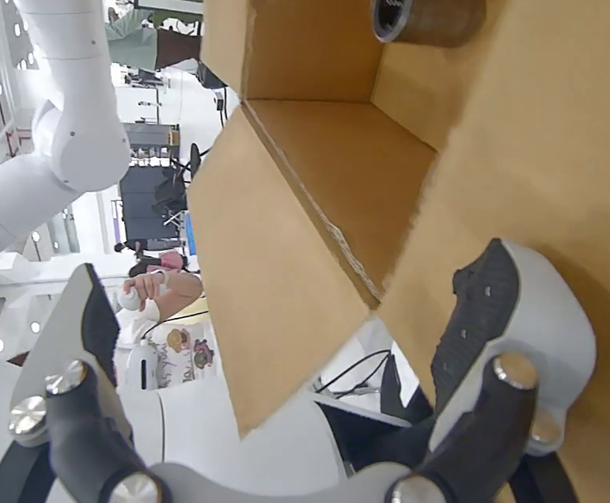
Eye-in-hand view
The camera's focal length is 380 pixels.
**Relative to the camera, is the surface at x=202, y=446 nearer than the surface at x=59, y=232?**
yep

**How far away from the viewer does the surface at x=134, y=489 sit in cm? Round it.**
Close to 6 centimeters.

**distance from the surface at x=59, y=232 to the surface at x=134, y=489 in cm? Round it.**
About 728 centimeters apart.

